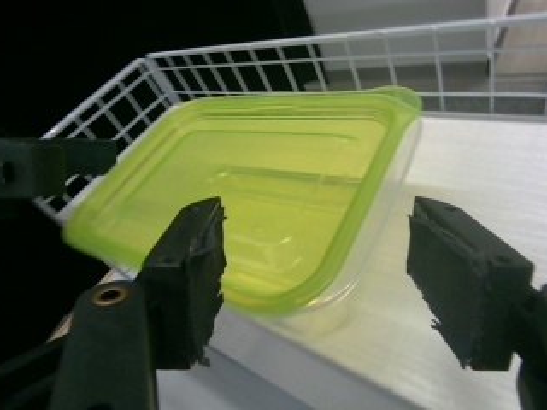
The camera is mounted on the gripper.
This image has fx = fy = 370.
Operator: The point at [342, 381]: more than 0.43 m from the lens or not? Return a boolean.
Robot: False
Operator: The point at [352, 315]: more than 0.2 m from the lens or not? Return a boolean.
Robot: True
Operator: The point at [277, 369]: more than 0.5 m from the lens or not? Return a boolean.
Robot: False
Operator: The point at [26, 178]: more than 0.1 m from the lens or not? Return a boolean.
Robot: True
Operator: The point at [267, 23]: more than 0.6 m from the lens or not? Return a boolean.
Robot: True
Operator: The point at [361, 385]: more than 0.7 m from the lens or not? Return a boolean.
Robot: False
